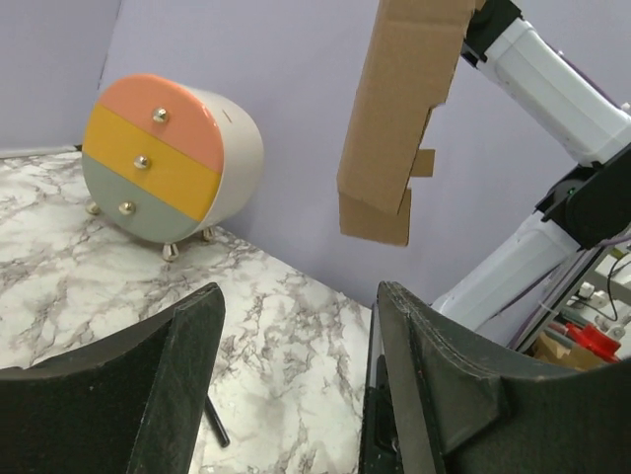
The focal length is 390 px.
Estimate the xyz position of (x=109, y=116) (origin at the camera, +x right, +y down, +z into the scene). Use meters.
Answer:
(-0.307, -0.184, 0.561)

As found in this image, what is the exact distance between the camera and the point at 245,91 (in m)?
0.772

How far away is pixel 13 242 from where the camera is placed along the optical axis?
1.609ft

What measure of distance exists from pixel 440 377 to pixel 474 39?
44.4 centimetres

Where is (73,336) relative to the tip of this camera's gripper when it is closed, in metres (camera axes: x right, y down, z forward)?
(-0.259, 0.083, 0.265)

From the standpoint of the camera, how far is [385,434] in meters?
0.503

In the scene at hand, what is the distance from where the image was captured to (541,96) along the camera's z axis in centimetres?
41.7

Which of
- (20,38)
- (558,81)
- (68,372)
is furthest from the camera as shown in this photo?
(20,38)

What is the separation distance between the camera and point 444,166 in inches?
29.42

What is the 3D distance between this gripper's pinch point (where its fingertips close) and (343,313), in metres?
0.617

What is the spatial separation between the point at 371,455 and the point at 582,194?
38.6 cm

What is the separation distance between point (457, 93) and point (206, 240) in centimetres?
54.1

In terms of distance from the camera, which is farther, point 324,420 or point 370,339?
point 370,339

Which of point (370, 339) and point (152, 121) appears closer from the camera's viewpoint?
point (152, 121)

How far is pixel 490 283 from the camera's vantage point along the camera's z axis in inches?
18.88

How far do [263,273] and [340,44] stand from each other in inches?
17.71

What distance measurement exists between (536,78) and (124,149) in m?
0.546

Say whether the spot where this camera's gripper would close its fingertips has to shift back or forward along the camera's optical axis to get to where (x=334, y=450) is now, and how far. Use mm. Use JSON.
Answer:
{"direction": "forward", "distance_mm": 301}

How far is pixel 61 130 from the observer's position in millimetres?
782

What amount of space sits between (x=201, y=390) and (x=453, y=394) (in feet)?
0.255

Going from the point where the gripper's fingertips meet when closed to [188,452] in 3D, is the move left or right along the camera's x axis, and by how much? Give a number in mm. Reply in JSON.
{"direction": "left", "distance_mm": 28}

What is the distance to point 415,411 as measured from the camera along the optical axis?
9.2 cm

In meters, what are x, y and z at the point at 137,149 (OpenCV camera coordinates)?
(-0.265, -0.135, 0.561)

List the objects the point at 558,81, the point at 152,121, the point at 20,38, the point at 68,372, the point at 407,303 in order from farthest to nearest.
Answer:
the point at 20,38, the point at 152,121, the point at 558,81, the point at 407,303, the point at 68,372

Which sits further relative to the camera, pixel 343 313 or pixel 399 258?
pixel 399 258

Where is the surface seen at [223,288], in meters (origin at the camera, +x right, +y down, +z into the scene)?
(-0.155, 0.075, 0.627)

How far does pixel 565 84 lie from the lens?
40.8 cm
